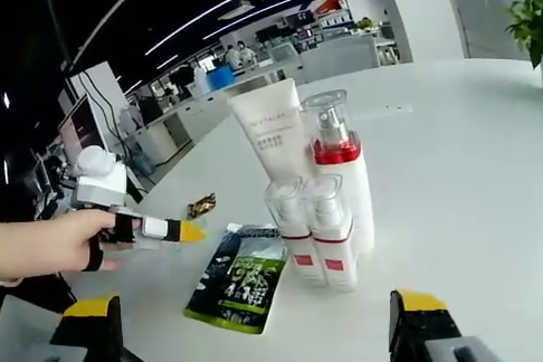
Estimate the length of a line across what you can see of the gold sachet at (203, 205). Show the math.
Real size ~ 7.2 cm
Edges: (185, 215), (216, 199)
Apparent size = sqrt((216 - 185)**2 + (215 - 199)**2) = 35 px
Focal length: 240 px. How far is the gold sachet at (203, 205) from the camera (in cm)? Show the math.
Depth = focal length * real size / apparent size = 240 * 7.2 / 35 = 49.4 cm
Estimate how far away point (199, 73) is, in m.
2.652
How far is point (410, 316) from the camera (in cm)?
6.8
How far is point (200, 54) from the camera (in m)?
4.642
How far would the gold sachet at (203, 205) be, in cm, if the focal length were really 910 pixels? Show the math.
Depth = focal length * real size / apparent size = 910 * 7.2 / 35 = 187.2 cm
